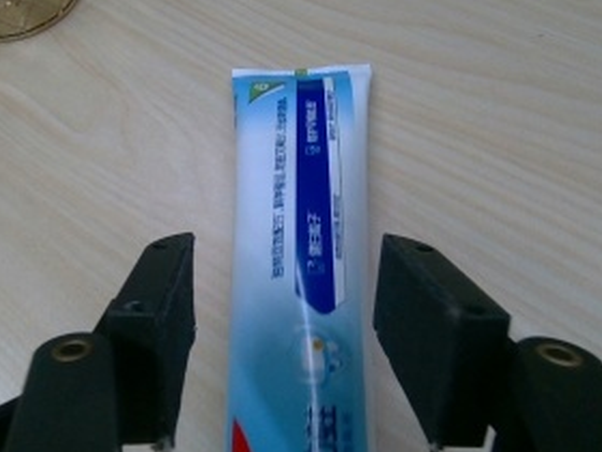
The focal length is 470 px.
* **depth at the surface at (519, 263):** 17.0 cm
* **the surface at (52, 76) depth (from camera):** 20.9 cm
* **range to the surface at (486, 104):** 20.2 cm
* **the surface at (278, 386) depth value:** 13.1 cm
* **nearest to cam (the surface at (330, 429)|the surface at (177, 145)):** the surface at (330, 429)
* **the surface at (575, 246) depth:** 17.4 cm
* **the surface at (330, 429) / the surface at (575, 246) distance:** 10.9 cm
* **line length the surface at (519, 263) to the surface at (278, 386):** 9.5 cm
